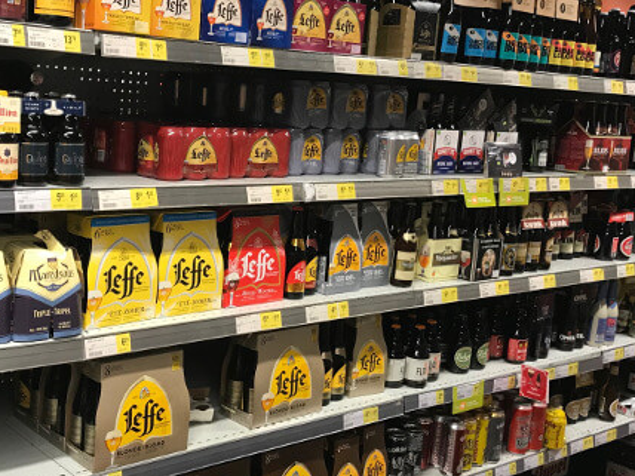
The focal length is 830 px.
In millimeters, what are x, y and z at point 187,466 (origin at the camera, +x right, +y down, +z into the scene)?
(-381, 669, 2410)

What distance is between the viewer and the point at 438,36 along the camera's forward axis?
10.1 ft

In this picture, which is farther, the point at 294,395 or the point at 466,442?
the point at 466,442

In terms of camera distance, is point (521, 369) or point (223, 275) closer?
point (223, 275)

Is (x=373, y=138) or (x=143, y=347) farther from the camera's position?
(x=373, y=138)

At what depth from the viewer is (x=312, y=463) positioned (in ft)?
9.35

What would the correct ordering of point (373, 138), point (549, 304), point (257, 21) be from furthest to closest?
point (549, 304)
point (373, 138)
point (257, 21)

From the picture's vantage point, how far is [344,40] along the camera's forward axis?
8.98ft

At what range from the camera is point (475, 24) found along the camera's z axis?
3.20m

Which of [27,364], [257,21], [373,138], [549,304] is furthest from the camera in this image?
[549,304]

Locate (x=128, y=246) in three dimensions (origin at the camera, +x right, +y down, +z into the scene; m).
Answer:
(-0.53, 0.02, 2.29)

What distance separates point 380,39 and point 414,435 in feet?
4.83

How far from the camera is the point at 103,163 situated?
252cm

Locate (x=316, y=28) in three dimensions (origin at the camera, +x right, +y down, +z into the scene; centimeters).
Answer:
(0, -66, 263)

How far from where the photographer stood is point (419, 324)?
3.23 m

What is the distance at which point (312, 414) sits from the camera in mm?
2819

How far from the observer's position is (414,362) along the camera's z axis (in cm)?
317

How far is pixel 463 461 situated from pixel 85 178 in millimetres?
1953

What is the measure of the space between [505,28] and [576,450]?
1.91m

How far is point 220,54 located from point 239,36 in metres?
0.14

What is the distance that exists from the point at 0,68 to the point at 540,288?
89.8 inches

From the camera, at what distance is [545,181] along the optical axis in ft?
11.3

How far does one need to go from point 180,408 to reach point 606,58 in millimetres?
2602
